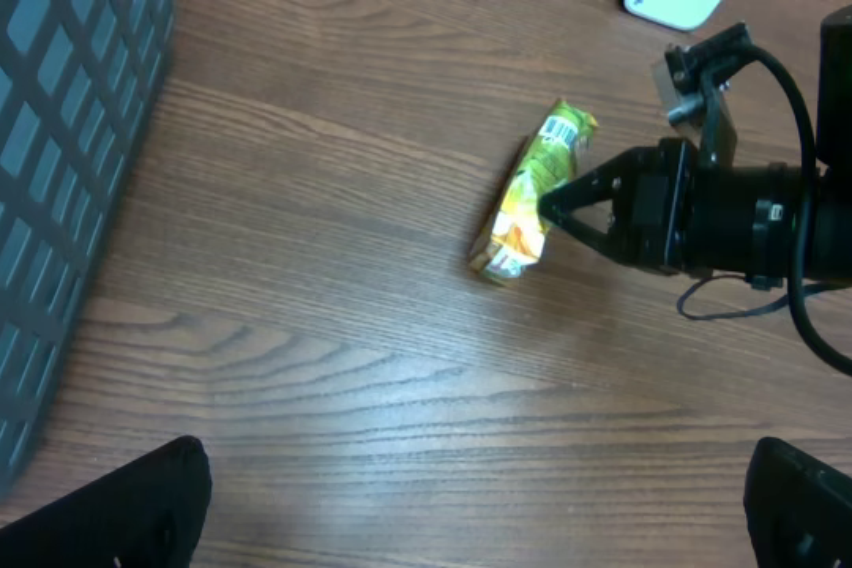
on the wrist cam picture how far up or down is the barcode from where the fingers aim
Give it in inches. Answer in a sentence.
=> Jog 0.4 inches up.
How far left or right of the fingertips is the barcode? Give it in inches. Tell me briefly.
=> Roughly 2.5 inches right for the barcode.
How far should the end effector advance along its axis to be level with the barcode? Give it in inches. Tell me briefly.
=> Estimated 11.9 inches.
